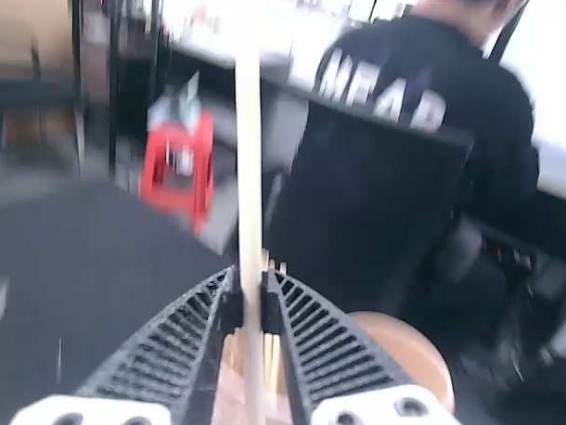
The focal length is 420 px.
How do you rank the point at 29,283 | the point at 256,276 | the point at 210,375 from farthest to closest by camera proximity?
1. the point at 29,283
2. the point at 256,276
3. the point at 210,375

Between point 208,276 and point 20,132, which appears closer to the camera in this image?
point 208,276

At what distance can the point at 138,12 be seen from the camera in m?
1.907

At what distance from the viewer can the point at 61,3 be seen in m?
1.860

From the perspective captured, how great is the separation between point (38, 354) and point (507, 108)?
2.160 ft

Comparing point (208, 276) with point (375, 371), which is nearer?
point (375, 371)

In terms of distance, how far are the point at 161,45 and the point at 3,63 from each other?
0.712 metres

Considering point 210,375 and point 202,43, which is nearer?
point 210,375

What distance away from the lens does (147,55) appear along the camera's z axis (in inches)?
79.79

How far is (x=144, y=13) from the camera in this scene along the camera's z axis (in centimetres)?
192.1

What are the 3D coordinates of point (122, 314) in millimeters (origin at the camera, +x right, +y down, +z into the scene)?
(-170, 108, 449)

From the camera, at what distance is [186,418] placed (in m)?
0.080

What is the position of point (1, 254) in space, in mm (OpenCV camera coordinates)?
(-324, 49, 484)

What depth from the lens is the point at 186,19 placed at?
199.8 centimetres

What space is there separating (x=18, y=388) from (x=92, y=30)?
1895 millimetres

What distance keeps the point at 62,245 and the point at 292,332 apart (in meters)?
0.494

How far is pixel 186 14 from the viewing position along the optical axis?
1.989 meters

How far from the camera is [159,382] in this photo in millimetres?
83

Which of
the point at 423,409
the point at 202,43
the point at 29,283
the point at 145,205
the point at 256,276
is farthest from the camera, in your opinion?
the point at 202,43

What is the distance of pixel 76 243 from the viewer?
52.2 centimetres

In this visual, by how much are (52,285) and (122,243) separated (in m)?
0.098

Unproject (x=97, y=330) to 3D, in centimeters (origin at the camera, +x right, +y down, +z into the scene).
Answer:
(-18.6, 11.9, 42.6)

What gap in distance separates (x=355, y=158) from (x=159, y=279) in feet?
1.182
